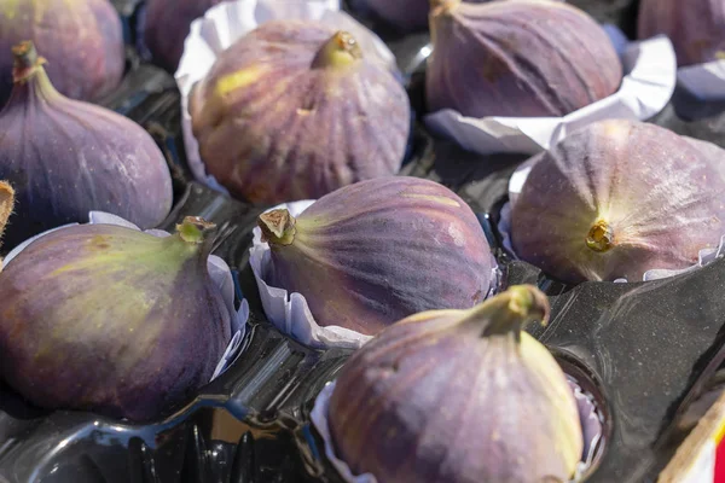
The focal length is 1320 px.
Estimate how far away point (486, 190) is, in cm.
36.0
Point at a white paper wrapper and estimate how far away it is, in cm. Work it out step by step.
Location: (549, 132)
Endpoints: (459, 144), (674, 69)
Size in the image = √((674 − 459)² + (144 − 69)²) = 228 px
True size ≈ 6.4 cm
Depth = focal length × true size ÷ size in the image = 1320 × 6.4 ÷ 228 = 37.1 cm
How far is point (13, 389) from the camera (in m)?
0.294
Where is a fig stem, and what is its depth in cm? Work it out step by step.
Location: (510, 312)
Endpoints: (462, 323), (547, 300)
Size in the image = √((547 − 462)² + (323 − 300)²) = 88 px
True size ≈ 1.7 cm
Depth = focal length × true size ÷ size in the image = 1320 × 1.7 ÷ 88 = 25.5 cm
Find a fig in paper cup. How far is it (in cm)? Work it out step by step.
Location: (380, 254)
Endpoints: (271, 256), (488, 251)
Size in the image = √((488 − 271)² + (256 − 251)²) = 217 px
True size ≈ 5.0 cm
Depth = focal length × true size ÷ size in the image = 1320 × 5.0 ÷ 217 = 30.4 cm
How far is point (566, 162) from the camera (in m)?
0.327
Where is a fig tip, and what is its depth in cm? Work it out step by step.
Location: (338, 51)
Endpoints: (312, 64), (357, 42)
Size in the image = √((357 − 312)² + (64 − 42)²) = 50 px
True size ≈ 1.3 cm
Depth = focal length × true size ÷ size in the image = 1320 × 1.3 ÷ 50 = 34.3 cm
